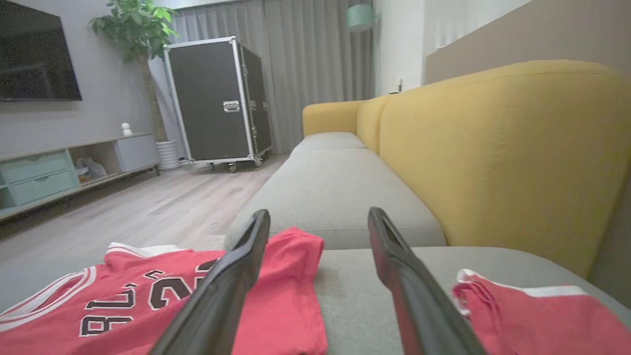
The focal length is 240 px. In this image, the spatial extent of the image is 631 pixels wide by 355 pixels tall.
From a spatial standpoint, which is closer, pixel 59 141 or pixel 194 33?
pixel 59 141

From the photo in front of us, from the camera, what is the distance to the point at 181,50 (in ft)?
7.450

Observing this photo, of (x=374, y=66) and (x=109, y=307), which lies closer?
(x=109, y=307)

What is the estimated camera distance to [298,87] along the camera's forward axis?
3.360 metres

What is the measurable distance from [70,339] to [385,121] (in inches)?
55.07

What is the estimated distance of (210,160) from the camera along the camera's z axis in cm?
262.0

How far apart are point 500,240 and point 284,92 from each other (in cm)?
338.8

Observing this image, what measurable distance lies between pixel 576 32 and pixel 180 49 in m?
2.773

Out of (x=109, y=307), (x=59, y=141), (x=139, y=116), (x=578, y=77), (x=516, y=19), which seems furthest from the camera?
(x=139, y=116)

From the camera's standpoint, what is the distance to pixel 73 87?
80.88 inches

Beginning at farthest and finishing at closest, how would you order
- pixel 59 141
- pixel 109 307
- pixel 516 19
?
1. pixel 59 141
2. pixel 516 19
3. pixel 109 307

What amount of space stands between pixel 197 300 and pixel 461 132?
62.5cm

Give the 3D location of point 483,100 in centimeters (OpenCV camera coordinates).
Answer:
(34.3, -19.9, 48.9)

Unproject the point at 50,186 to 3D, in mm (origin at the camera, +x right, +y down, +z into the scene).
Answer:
(-1916, -79, 1669)

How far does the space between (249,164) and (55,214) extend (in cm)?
177.7

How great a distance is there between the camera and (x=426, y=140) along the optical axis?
741 mm

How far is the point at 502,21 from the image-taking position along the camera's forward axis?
0.822 meters

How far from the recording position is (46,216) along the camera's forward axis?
1.767 metres

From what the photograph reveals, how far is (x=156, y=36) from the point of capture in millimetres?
2580

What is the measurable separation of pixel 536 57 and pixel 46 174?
276.1cm

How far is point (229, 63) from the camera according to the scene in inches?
90.25

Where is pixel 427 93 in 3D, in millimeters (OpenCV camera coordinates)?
(376, -351, 815)

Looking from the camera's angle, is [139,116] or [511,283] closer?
[511,283]
